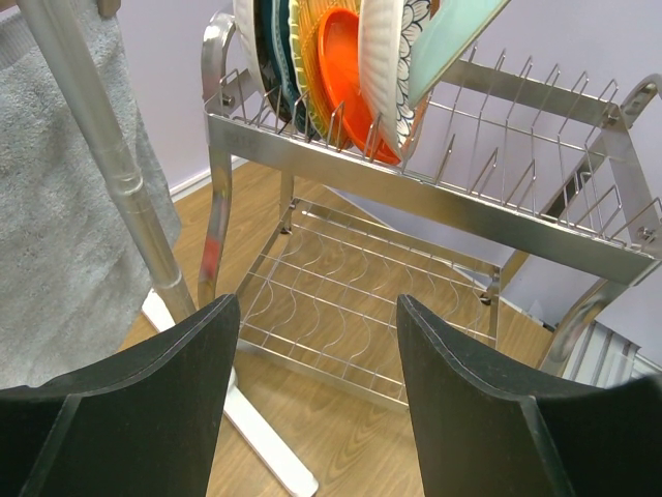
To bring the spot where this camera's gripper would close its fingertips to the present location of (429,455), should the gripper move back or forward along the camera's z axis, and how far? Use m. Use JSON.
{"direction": "back", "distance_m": 0.050}

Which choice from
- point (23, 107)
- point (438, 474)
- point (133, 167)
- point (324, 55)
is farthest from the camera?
point (324, 55)

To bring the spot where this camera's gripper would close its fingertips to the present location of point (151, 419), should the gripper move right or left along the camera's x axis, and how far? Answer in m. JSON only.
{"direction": "left", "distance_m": 0.030}

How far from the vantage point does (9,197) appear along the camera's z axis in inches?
8.06

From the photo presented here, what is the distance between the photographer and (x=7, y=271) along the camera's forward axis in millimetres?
215

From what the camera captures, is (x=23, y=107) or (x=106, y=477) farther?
(x=23, y=107)

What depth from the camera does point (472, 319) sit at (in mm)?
651

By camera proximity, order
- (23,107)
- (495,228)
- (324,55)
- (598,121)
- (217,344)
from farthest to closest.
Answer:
(598,121) > (324,55) > (495,228) > (23,107) > (217,344)

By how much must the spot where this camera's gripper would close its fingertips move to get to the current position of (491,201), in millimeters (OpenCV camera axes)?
(121, -56, 143)

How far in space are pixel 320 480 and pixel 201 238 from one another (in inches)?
16.93

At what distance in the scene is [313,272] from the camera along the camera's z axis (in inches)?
25.82

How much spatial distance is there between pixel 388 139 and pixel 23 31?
22.9 cm

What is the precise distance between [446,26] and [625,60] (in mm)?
347

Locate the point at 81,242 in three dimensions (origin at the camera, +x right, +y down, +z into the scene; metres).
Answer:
(-0.173, -0.007, 0.276)

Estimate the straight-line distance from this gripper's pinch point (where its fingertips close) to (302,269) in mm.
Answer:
509

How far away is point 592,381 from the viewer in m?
0.621

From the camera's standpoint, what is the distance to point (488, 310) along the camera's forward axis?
0.680 meters

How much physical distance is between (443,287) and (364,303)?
14.4cm

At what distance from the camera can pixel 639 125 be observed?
48.7 cm

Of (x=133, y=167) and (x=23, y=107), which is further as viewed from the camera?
(x=133, y=167)

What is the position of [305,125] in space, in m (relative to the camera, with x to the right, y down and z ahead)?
(-0.023, -0.106, 0.335)

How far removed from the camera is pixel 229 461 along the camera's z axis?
0.488 metres

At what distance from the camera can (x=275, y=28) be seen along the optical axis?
0.907ft

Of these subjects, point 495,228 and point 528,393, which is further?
point 495,228

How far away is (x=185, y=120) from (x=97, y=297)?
516mm

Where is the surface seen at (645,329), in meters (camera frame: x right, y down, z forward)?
(0.500, 0.122, 0.642)

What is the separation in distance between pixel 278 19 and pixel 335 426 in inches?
18.38
